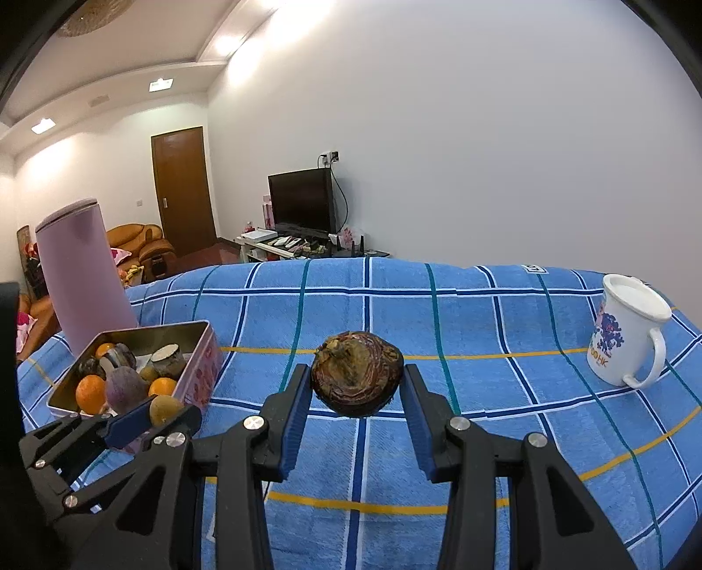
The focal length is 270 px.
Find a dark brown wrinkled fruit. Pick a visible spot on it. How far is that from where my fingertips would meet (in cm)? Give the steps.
Where the fingertips would meet: at (357, 376), depth ≈ 12.9 cm
Dark brown wrinkled fruit: at (358, 379), depth ≈ 10.4 cm
Forward = object depth - fingertip depth = 10.4 - 12.9 = -2.5 cm
Right of the fingertips ≈ 0.0 cm
Down from the fingertips ≈ -0.6 cm
Total distance = √(forward² + right² + down²) = √((-2.5)² + 0.0² + (-0.6)²) = 2.6 cm
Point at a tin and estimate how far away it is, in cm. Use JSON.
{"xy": [206, 347], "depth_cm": 24.4}
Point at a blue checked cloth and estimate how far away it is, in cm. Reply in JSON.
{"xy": [483, 351], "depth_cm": 27.1}
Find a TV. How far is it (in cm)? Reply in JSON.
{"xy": [303, 202], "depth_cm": 185.0}
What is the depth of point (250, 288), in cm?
34.0
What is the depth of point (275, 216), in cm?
218.0
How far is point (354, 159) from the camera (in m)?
1.556
